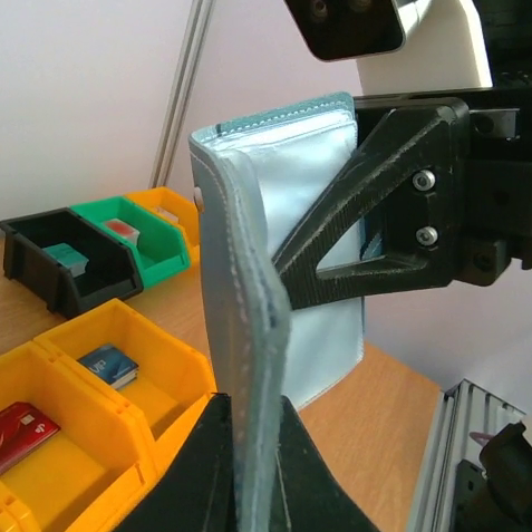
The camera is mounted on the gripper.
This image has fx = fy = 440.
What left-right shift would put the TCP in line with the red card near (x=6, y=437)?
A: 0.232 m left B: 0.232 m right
A
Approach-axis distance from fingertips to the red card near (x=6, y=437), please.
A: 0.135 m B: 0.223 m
B
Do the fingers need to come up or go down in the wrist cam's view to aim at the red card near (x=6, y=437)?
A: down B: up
A
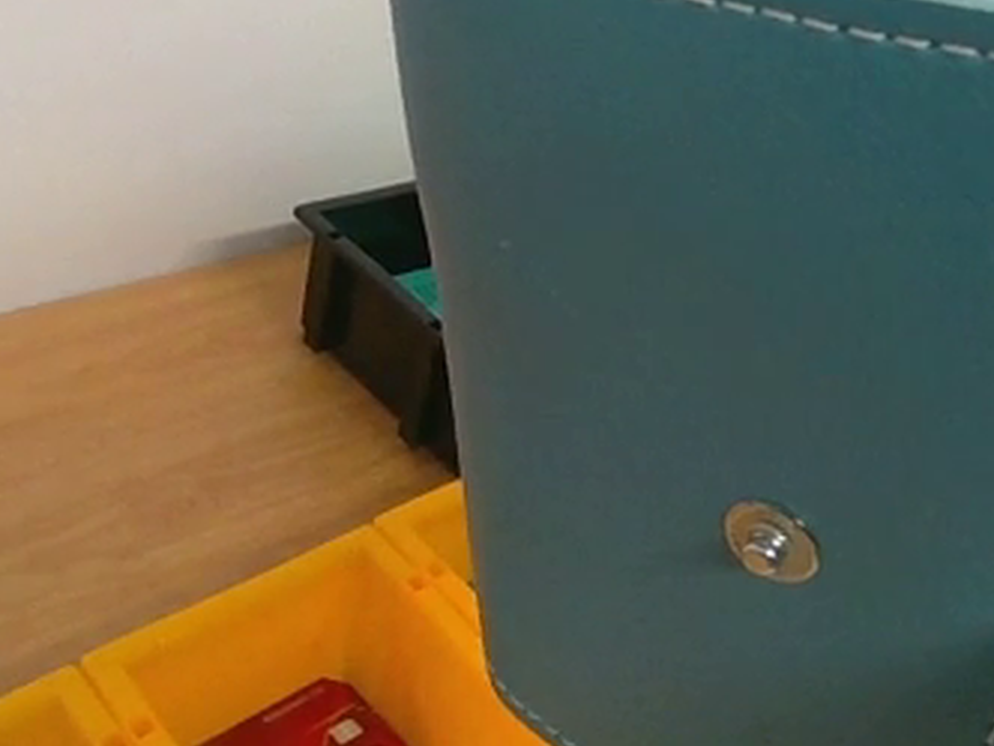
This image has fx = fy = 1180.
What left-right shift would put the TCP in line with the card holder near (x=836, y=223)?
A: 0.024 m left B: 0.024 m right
B
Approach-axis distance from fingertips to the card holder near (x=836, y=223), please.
0.008 m.
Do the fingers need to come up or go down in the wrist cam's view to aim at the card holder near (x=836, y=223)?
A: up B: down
A
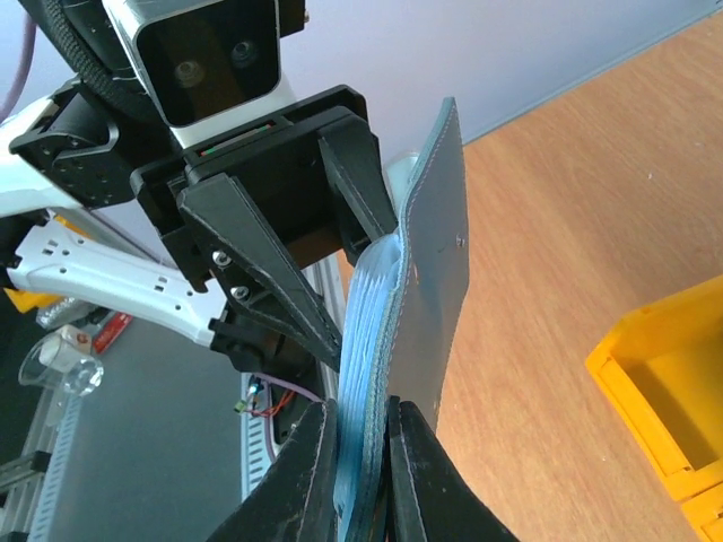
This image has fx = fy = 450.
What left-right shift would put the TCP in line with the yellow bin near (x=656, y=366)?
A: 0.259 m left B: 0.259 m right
B
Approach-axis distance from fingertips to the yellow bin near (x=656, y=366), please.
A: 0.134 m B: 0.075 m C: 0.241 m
C
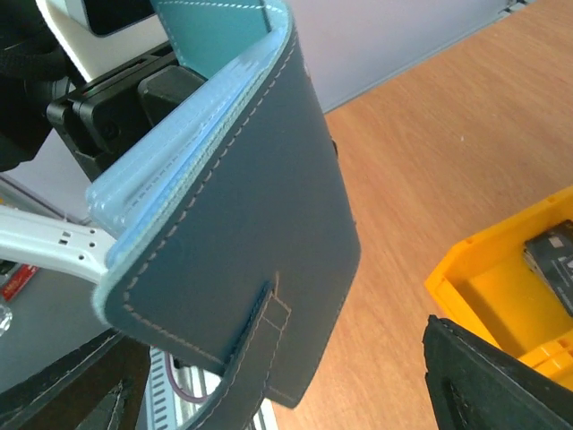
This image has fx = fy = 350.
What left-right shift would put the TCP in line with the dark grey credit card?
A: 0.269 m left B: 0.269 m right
B
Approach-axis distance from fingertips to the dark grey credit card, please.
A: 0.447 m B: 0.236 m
B
